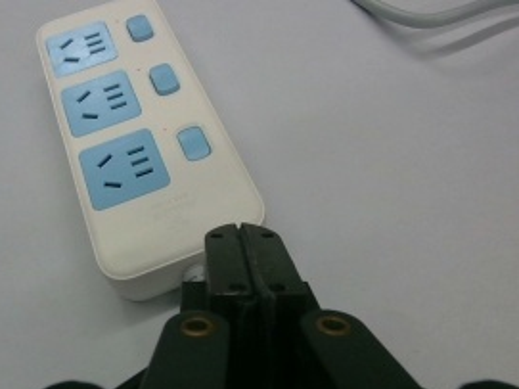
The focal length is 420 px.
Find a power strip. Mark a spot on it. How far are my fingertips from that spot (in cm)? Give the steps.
Where the fingertips would meet: at (240, 257), depth ≈ 11.4 cm
Power strip: at (163, 184), depth ≈ 17.5 cm
Ahead = object depth - fingertip depth = 17.5 - 11.4 = 6.1 cm
Right of the fingertips ≈ -2.7 cm
Down from the fingertips ≈ -2.6 cm
Total distance = sqrt(ahead^2 + right^2 + down^2) = sqrt(6.1^2 + (-2.7)^2 + (-2.6)^2) = 7.2 cm
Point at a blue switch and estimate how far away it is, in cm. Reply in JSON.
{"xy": [192, 138], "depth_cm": 18.5}
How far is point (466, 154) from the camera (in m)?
0.204
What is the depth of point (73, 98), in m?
0.202
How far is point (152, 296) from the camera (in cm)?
17.5
